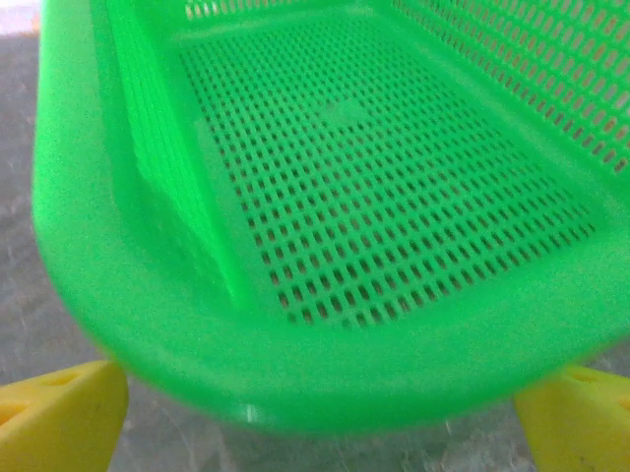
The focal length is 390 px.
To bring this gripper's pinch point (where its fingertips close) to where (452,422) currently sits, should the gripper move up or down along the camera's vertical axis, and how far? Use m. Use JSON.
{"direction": "down", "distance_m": 0.033}

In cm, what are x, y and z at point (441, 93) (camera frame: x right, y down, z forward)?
(8.4, -9.5, 26.2)

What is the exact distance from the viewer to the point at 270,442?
13.4cm

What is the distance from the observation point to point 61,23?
0.439ft

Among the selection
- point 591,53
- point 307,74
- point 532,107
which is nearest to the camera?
point 591,53

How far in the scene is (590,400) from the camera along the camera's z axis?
7.0cm

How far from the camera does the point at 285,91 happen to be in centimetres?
25.8

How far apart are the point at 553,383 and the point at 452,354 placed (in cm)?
3.1

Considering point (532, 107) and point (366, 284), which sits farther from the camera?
point (532, 107)

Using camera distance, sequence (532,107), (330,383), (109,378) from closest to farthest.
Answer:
(330,383) → (109,378) → (532,107)

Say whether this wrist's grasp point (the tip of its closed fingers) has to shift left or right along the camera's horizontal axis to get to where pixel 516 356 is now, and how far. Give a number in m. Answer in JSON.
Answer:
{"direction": "right", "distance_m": 0.034}

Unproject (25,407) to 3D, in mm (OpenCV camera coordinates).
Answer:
(-53, 32, 69)

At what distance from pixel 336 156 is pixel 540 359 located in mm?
168

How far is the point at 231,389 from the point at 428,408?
0.102ft

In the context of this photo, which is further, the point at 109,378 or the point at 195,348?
the point at 109,378

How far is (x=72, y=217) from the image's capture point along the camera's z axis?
0.08 meters

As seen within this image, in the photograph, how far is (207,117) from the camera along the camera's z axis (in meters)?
0.24

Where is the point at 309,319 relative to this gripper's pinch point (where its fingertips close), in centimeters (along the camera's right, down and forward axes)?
(-0.4, 0.1, 6.8)

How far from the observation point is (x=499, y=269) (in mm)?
174

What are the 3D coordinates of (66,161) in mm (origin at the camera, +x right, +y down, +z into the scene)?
(-58, -16, 88)

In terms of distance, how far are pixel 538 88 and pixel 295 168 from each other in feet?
0.51

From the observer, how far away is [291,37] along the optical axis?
1.004 feet

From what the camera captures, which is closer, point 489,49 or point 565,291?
point 565,291

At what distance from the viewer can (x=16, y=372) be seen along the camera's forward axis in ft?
0.49

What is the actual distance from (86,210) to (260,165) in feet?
0.45

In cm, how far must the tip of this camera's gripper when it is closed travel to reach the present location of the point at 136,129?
8.7

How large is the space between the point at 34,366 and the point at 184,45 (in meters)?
0.24
